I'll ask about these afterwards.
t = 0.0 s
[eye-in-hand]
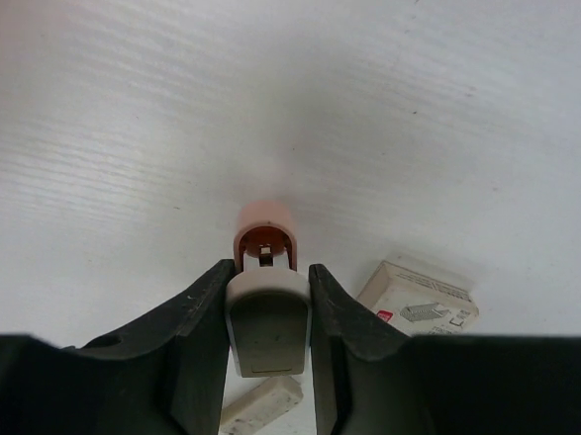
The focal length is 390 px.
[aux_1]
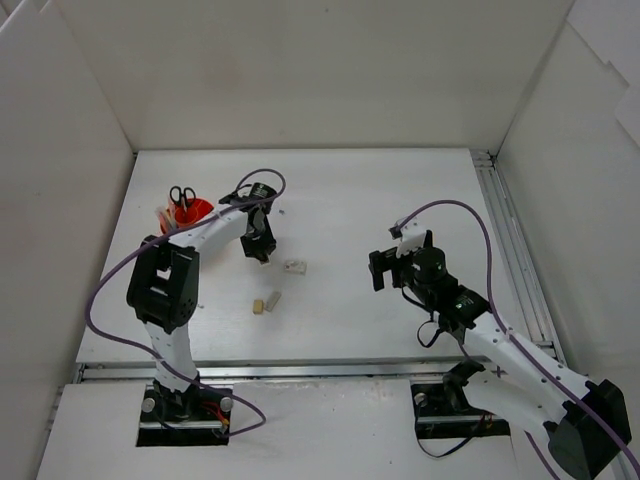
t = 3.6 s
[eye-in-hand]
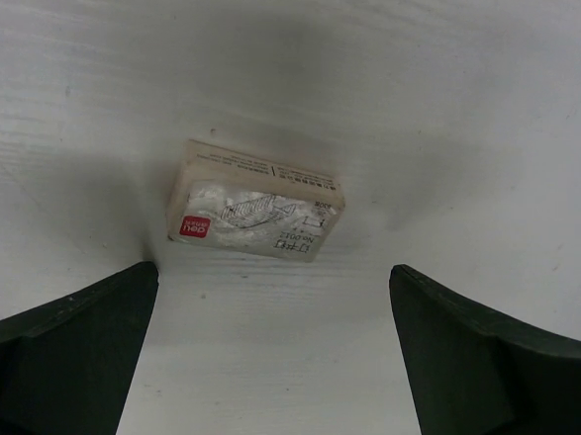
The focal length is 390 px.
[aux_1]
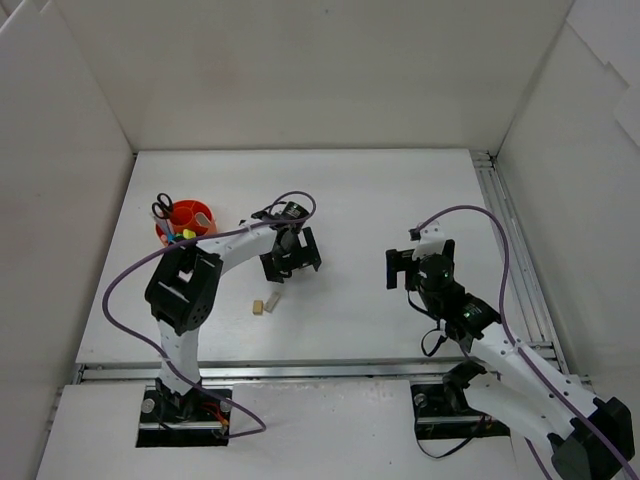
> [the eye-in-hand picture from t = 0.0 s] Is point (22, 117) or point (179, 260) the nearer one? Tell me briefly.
Should be point (22, 117).
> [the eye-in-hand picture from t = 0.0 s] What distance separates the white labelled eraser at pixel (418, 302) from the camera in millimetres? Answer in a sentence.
I'd say 185 millimetres.
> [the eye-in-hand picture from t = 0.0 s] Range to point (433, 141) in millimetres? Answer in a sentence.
The depth is 164 millimetres.
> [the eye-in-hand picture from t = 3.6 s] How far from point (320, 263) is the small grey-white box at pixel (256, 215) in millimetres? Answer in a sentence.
I get 52 millimetres.
